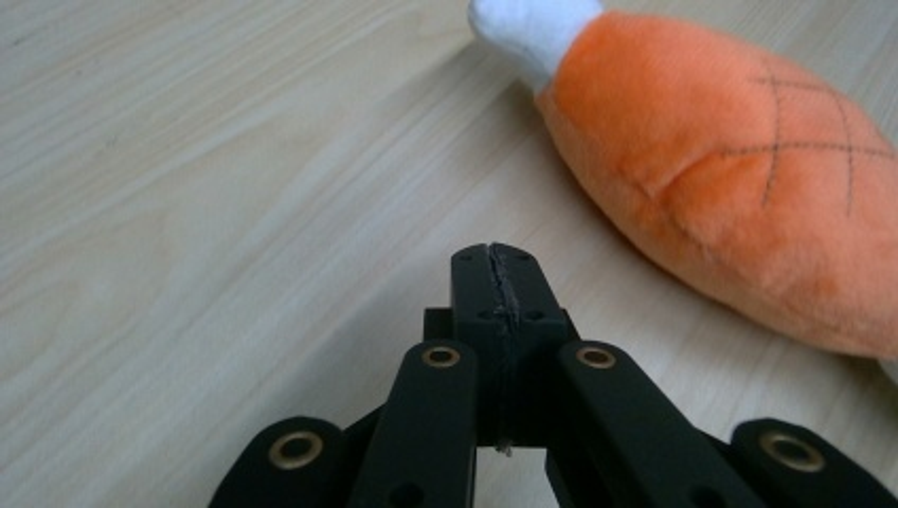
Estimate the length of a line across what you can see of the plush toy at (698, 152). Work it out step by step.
True size: about 6.3 cm
Edges: (646, 253), (754, 47)
Size in pixels = sqrt((754 - 646)^2 + (253 - 47)^2) = 233 px
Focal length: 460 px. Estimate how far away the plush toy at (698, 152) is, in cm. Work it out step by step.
Depth = focal length * true size / size in pixels = 460 * 6.3 / 233 = 12.4 cm
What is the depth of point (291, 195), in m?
0.150
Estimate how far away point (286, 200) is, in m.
0.150
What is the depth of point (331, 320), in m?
0.136
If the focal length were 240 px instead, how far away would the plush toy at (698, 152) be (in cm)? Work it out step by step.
Depth = focal length * true size / size in pixels = 240 * 6.3 / 233 = 6.5 cm
